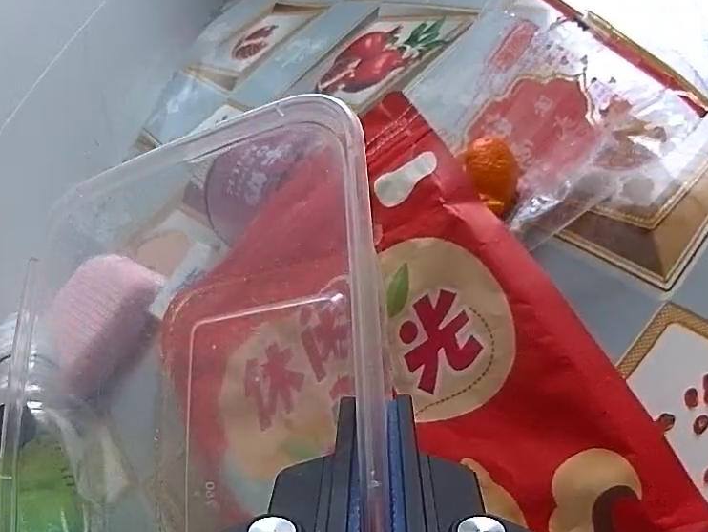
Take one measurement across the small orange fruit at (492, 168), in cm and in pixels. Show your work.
True size ≈ 3.2 cm
Edges: (478, 139), (513, 210)
Size in pixels = √((513 − 478)² + (210 − 139)²) = 79 px
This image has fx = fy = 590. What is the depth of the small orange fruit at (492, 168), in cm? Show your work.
Depth = focal length × true size / size in pixels = 590 × 3.2 / 79 = 23.9 cm
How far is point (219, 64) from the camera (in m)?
0.54
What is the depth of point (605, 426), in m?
0.13
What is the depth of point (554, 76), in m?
0.23
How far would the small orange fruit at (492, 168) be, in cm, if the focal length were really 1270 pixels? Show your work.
Depth = focal length × true size / size in pixels = 1270 × 3.2 / 79 = 51.4 cm
